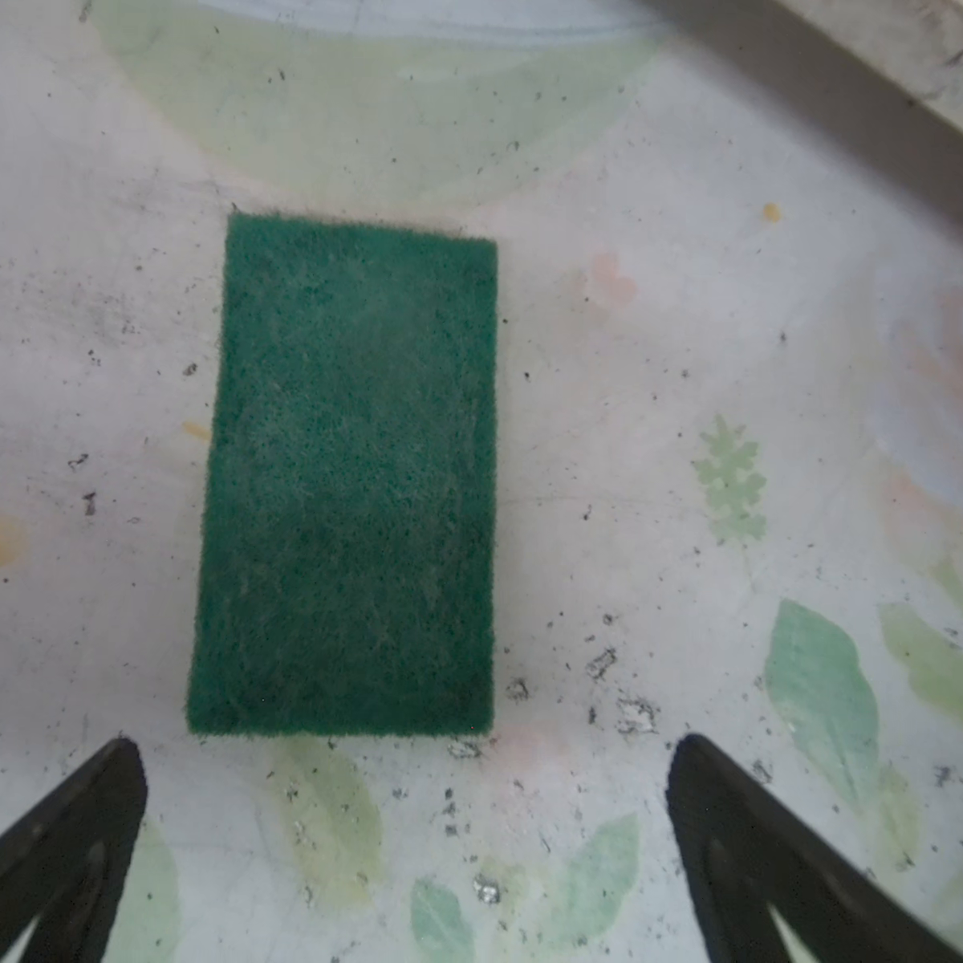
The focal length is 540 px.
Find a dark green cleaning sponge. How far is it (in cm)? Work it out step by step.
Location: (346, 566)
Endpoints: (339, 733), (345, 224)
Size in pixels = sqrt((345 - 339)**2 + (733 - 224)**2) = 509 px
Physical size ~ 11.4 cm
Depth = focal length * physical size / size in pixels = 540 * 11.4 / 509 = 12.1 cm
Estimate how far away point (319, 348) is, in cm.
13.2
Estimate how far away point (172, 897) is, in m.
0.13
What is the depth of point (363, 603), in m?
0.12
